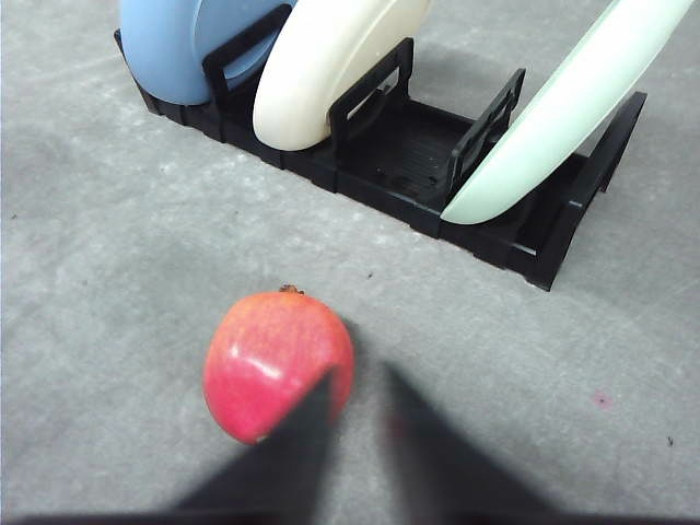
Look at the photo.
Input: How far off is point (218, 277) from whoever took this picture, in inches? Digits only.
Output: 13.8
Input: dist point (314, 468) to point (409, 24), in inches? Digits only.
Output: 13.6
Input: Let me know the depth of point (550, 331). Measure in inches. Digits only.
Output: 12.0
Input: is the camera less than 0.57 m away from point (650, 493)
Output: Yes
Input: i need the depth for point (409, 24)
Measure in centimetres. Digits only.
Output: 35.7
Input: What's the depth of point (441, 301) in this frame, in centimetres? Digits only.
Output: 32.5
